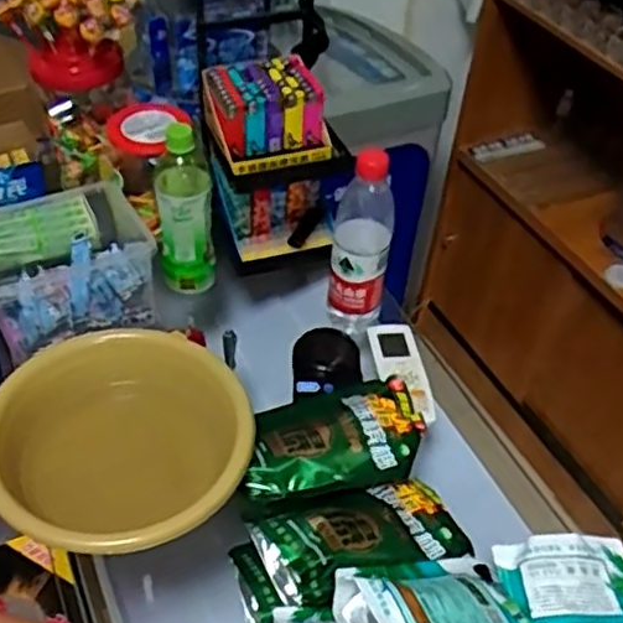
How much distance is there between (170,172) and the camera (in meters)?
0.905

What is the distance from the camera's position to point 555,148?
6.335 ft

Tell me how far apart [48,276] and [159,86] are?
1.191 feet

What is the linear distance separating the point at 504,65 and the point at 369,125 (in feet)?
1.492

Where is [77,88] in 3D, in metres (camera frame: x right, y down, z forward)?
(-0.305, -0.287, 1.008)

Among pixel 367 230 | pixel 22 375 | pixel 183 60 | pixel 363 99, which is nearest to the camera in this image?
pixel 22 375

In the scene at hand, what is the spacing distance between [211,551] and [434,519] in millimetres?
336

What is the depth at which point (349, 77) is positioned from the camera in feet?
5.368

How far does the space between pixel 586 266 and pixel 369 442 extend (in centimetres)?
101.9

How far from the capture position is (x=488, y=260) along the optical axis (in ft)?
6.202

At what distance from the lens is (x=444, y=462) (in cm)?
83.4

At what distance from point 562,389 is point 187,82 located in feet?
3.735

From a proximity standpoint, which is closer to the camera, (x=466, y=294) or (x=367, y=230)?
(x=367, y=230)

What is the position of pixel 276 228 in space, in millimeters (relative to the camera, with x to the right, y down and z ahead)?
(-49, -112, 1067)

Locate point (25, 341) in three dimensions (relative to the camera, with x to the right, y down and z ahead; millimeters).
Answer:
(-329, 34, 858)

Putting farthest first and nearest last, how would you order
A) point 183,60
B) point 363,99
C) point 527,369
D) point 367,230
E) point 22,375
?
1. point 527,369
2. point 363,99
3. point 183,60
4. point 367,230
5. point 22,375

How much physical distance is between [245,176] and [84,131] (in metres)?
0.279

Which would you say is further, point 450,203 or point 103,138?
point 450,203

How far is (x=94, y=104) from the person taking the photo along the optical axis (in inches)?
42.76

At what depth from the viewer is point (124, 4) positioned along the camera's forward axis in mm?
984

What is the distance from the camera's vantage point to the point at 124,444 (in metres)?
0.841

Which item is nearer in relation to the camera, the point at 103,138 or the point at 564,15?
the point at 103,138

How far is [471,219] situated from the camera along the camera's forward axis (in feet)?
6.379
